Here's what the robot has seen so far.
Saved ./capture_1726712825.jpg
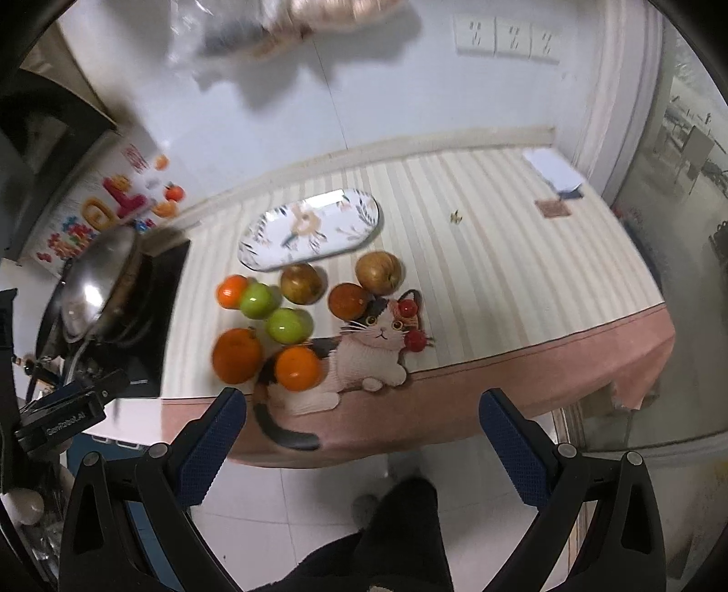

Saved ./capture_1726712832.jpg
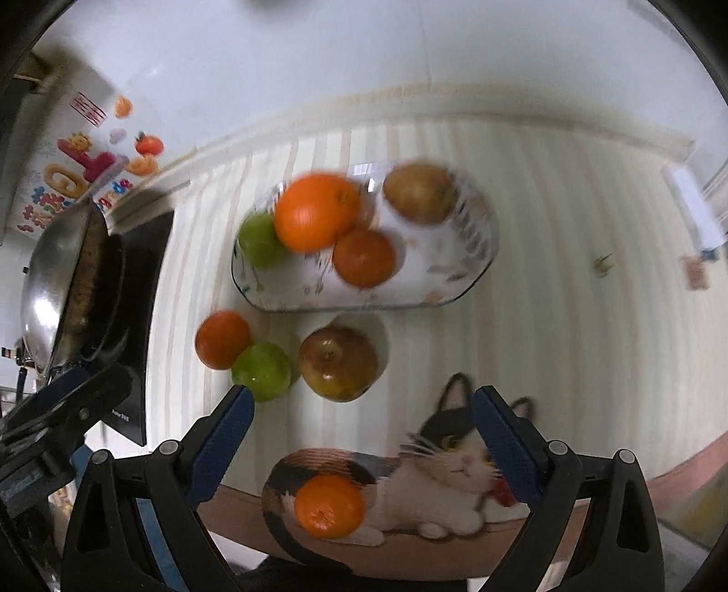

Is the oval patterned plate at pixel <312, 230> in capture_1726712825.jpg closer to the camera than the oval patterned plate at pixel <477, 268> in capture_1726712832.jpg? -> No.
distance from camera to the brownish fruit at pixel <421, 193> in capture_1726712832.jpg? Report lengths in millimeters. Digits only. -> 219
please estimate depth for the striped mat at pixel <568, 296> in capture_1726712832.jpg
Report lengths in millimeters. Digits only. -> 225
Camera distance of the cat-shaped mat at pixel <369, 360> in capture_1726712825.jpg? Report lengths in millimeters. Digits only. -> 386
